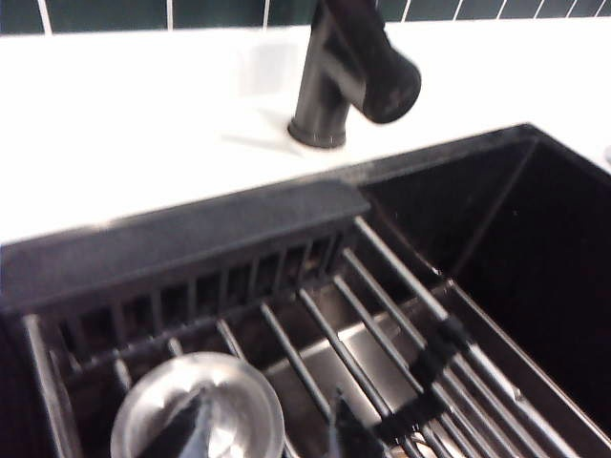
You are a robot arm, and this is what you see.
**What vertical jog, in the end effector's frame, puts the fingertips in line with the round metal strainer @ (x=246, y=405) (centimeters)? Round it.**
Down: 12 cm.

**For the round metal strainer @ (x=246, y=405), what's the left/right correction for the gripper (centimeters)? Round it.**
Left: 3 cm.

**Fingertips to the ribbed rack @ (x=372, y=322), what's the distance (centimeters)? Round it.**
~22 cm.

**Forward gap along the gripper's axis between gripper tips and the round metal strainer @ (x=246, y=405) (centimeters)? Round it.**
~10 cm.

